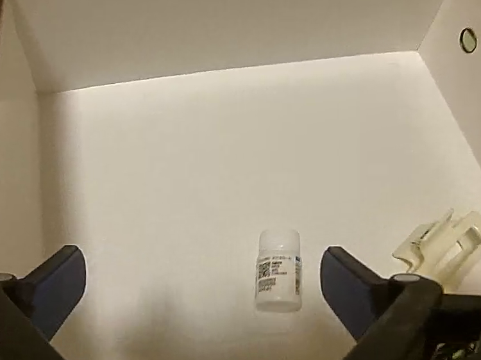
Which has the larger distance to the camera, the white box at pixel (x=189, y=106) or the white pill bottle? white box
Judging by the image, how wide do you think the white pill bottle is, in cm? 2.7
